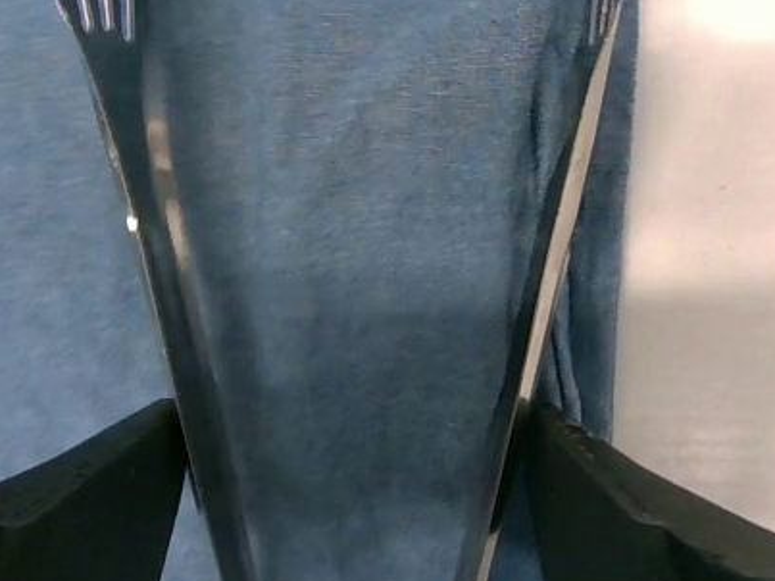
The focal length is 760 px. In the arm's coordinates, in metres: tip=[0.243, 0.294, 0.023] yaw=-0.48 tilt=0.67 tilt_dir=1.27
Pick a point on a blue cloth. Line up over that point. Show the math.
Blue cloth: at (368, 27)
Where the gripper would land: (354, 420)
Offset right in the image ≈ 0.003 m
Offset up in the image ≈ 0.074 m
Image right, in the arm's axes = (cos(yaw), sin(yaw)) = (cos(-0.48), sin(-0.48)) = (0.887, -0.462)
Image up, in the arm's axes = (-sin(yaw), cos(yaw)) = (0.462, 0.887)
Move = offset right · image right + offset up · image up = 0.003 · (0.887, -0.462) + 0.074 · (0.462, 0.887) = (0.037, 0.064) m
New position = tip + move = (0.243, 0.294) + (0.037, 0.064) = (0.280, 0.358) m
Length of the move = √(0.037² + 0.064²) = 0.074 m
Lined up before the move (within 0.02 m)? 0.074 ≥ 0.02, so no
